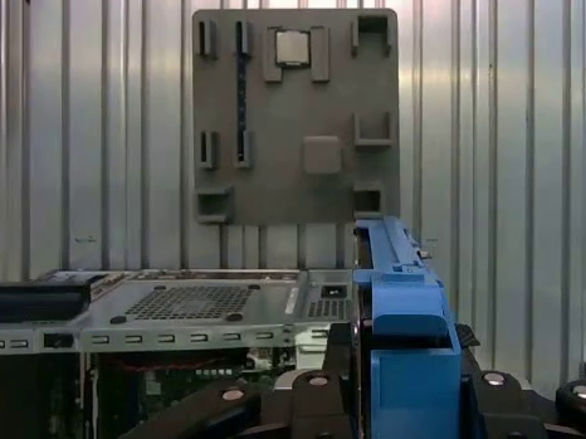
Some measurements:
(1) Does the small square chip fit in 0.8 in of space side to side? (yes/no)
Solution: no
(2) How far from the camera would you say the disk is (inches)?
Solution: 4.8
(3) Work out how far the small square chip is from the camera's viewpoint. I need it in inches.
Solution: 19.5
